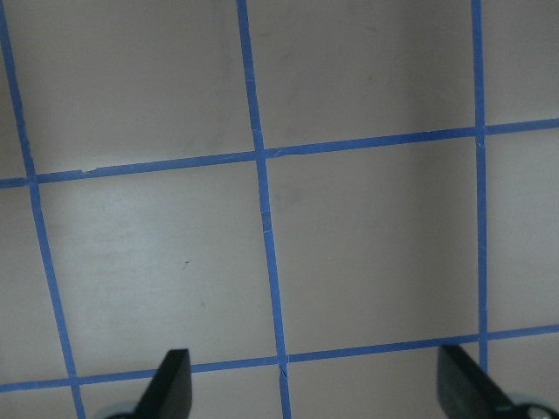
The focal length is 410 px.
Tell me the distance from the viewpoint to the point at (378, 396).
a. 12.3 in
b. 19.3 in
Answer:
b
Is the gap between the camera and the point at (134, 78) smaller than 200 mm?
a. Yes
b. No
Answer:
b
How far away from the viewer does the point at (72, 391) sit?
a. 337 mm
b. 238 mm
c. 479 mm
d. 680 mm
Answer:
c
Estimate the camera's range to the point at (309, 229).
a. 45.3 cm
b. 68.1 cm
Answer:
a
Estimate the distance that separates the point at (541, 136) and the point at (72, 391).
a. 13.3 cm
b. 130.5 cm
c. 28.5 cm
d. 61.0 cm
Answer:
d
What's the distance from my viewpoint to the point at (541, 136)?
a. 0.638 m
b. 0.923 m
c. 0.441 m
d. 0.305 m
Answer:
c
